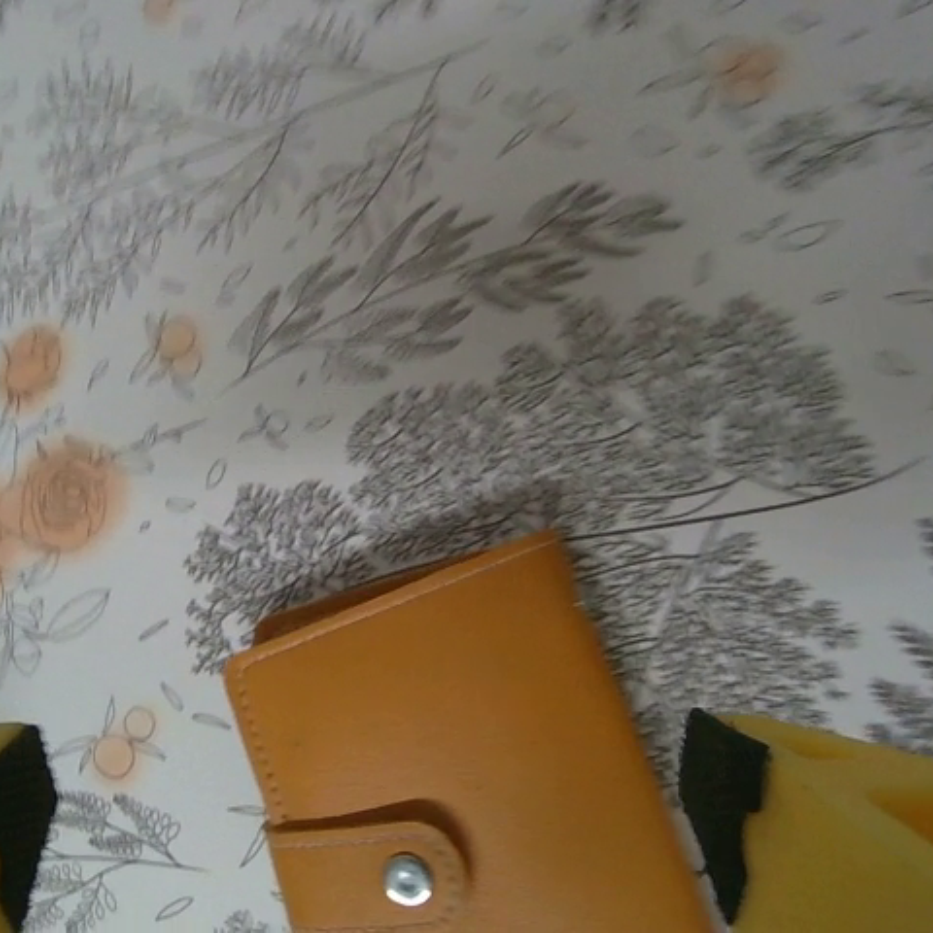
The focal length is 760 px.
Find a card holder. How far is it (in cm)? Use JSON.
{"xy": [449, 759], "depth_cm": 15.1}
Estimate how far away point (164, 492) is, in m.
0.194
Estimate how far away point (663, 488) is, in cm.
16.2
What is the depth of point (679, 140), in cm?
16.8
